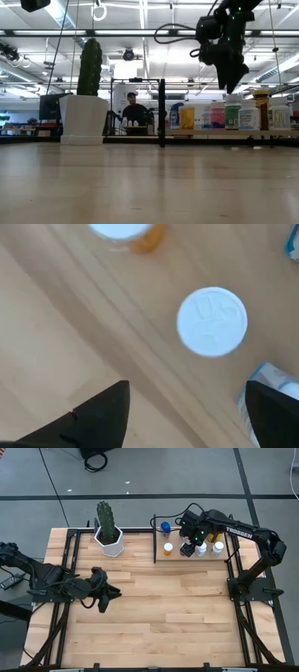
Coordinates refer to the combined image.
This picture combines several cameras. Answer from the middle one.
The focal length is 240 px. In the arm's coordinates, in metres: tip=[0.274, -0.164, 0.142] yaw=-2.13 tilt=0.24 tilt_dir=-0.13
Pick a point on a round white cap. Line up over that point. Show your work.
Round white cap: at (212, 319)
Where the gripper would land: (191, 352)
Gap right in the image ≈ 0.011 m
Gap up in the image ≈ 0.030 m
Image right, in the arm's axes = (cos(yaw), sin(yaw)) = (cos(-2.13), sin(-2.13)) = (-0.531, -0.848)
Image up, in the arm's axes = (-sin(yaw), cos(yaw)) = (0.848, -0.531)
Move = gap right × image right + gap up × image up = 0.011 × (-0.531, -0.848) + 0.030 × (0.848, -0.531) = (0.020, -0.025) m
New position = tip + move = (0.274, -0.164) + (0.020, -0.025) = (0.294, -0.189) m
Distance to move = √(0.020² + (-0.025)²) = 0.032 m
Lined up already (within 0.02 m)? 0.032 ≥ 0.02, so no
